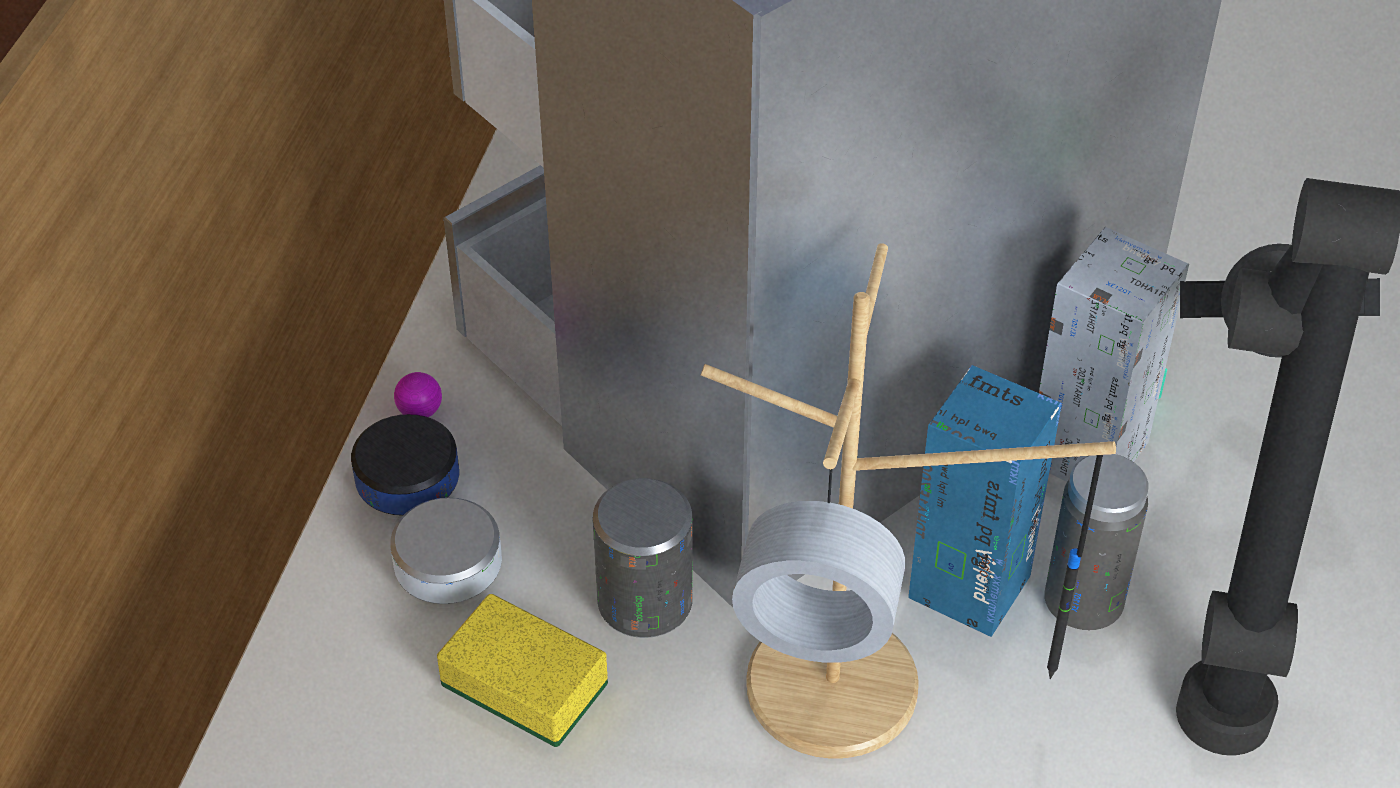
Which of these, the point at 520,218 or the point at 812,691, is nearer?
the point at 812,691

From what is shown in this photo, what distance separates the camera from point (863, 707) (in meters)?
1.623

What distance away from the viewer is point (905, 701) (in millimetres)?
1627

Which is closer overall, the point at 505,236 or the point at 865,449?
the point at 865,449

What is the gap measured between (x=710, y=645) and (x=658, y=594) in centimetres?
6.9

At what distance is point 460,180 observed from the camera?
2554 mm

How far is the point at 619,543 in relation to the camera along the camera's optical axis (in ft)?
5.268

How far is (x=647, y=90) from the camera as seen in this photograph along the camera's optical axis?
141.0 centimetres

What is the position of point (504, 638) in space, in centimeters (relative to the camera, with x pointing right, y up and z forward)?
(-14.6, -18.2, 163.5)

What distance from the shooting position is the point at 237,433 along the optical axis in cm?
201.6

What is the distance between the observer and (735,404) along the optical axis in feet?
5.019

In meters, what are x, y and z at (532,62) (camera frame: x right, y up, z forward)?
(-0.118, 0.233, 1.541)

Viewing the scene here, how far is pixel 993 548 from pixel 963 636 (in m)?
0.105

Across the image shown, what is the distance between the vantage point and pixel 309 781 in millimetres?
1597

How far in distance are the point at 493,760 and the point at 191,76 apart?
0.610 meters

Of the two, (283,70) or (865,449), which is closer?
(865,449)

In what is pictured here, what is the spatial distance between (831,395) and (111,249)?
0.570 meters
